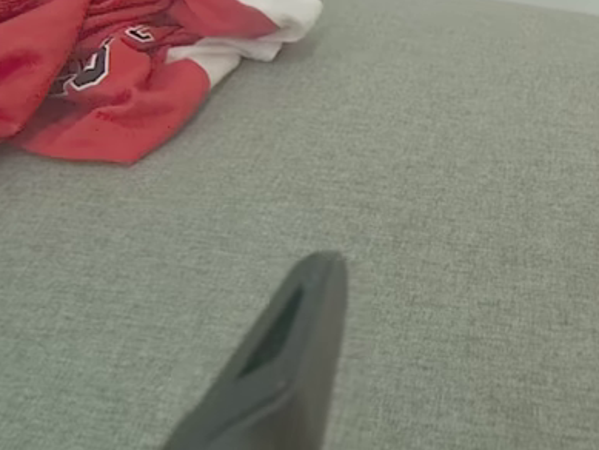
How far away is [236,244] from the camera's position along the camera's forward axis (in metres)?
0.245

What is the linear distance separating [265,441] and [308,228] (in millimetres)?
168

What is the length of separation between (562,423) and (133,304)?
12.7 centimetres

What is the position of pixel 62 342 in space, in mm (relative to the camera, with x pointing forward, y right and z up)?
(223, -64, -33)

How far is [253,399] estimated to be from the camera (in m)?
0.082

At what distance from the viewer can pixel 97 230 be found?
0.843 ft

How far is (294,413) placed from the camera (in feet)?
0.277

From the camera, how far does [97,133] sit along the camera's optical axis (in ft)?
0.940

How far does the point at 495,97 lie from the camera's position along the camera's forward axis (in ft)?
1.022

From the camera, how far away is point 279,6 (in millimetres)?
319

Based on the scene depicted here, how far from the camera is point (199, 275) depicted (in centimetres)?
23.6

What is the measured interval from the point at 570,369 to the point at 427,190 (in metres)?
0.087

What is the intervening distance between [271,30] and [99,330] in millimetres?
155

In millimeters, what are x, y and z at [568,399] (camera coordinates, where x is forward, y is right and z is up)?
(188, 72, -47)

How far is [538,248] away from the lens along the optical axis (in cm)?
23.1

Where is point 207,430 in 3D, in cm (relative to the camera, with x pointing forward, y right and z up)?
(8.0, -0.9, -2.1)

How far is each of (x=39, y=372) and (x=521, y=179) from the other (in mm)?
165
